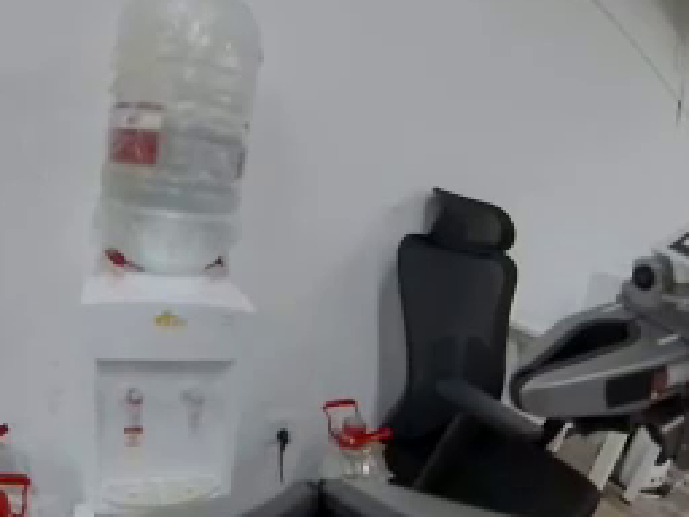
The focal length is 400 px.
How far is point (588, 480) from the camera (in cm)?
92.3
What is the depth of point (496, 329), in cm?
123.3
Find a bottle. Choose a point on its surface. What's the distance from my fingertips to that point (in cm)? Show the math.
Where the fingertips would meet: pixel (325, 474), depth ≈ 11.0 cm
Bottle: pixel (184, 41), depth ≈ 56.8 cm
Ahead = object depth - fingertip depth = 56.8 - 11.0 = 45.8 cm
Right of the fingertips ≈ -18.7 cm
Down from the fingertips ≈ -44.4 cm
Distance = √(ahead² + right² + down²) = √(45.8² + (-18.7)² + (-44.4)²) = 66.5 cm
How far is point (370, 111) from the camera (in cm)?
102.7
